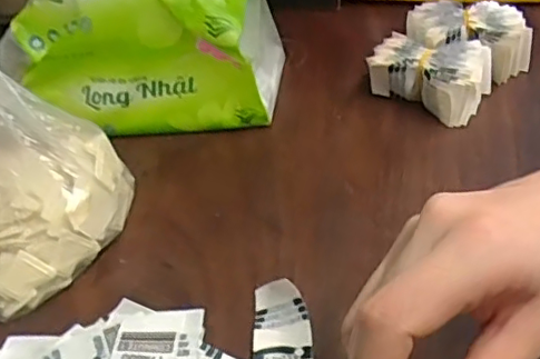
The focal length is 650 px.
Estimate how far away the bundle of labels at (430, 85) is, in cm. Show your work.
Endpoints: (369, 80), (491, 80)
Physical size ≈ 9.5 cm
Size in the image = 491 - 369 = 122 px
Depth = focal length × physical size / size in the image = 650 × 9.5 / 122 = 50.6 cm
